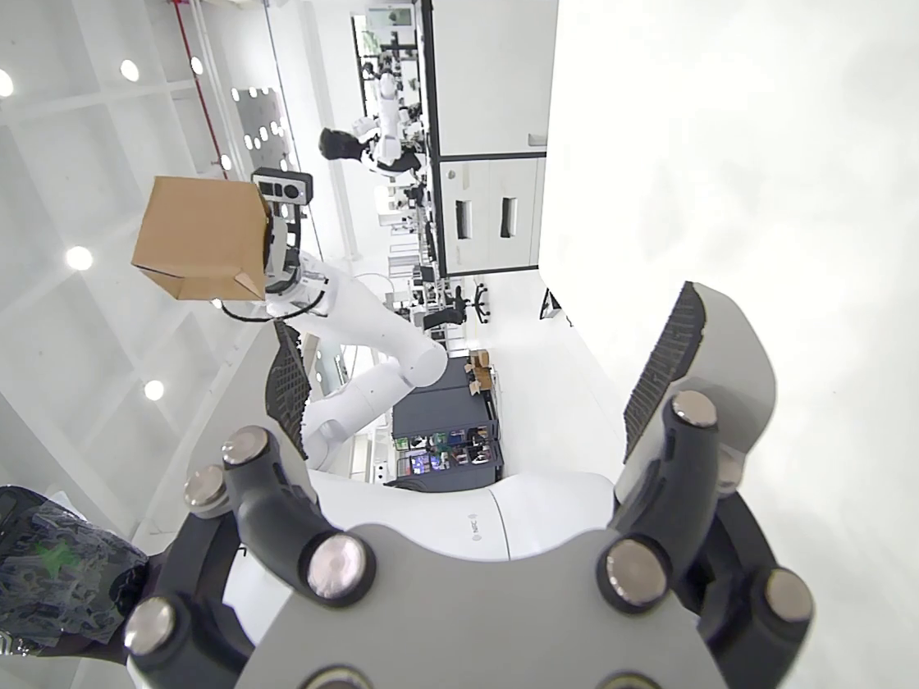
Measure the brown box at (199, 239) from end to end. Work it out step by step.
Actual size ≈ 10.2 cm
Edges: (197, 299), (202, 179)
Size in pixels = √((202 − 197)² + (299 − 179)²) = 120 px
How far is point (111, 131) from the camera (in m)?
4.148
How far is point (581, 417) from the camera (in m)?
2.796
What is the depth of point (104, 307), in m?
3.885
